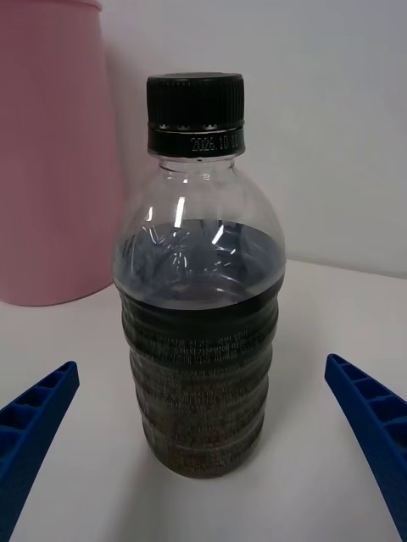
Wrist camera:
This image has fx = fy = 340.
In this photo, of the spot at pixel x=324, y=432 and the bottle at x=204, y=340, the one closer to the camera is the bottle at x=204, y=340.
Checking the spot at pixel x=239, y=200 against the spot at pixel x=262, y=358, the one with less depth is the spot at pixel x=262, y=358.
From the lens, the spot at pixel x=339, y=351 is about 24.5 cm away.
